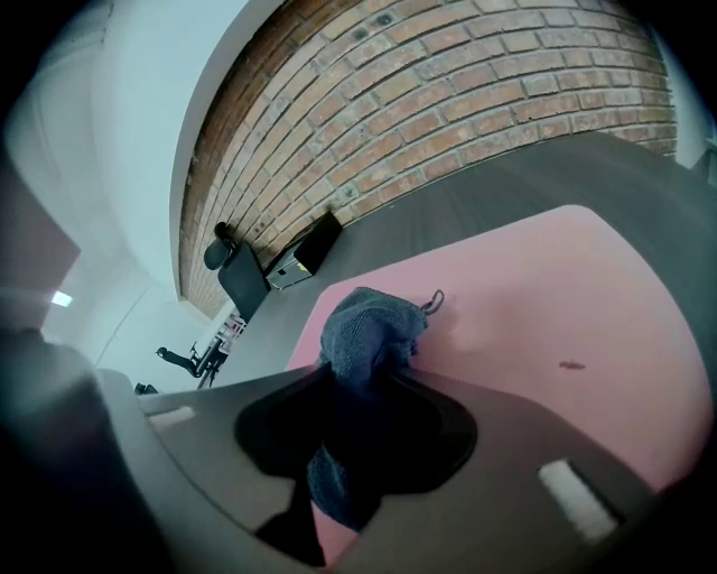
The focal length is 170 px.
the point at (403, 172) distance from viewpoint:
42.0 cm
the cloth located at (364, 336) z distance from camera:
9.9 cm
lens-to-point at (447, 190) distance:
33.1 cm
viewer distance to the point at (362, 378):
9.4 cm
foreground pick, the point at (356, 231) vs the point at (211, 306):
The point at (356, 231)
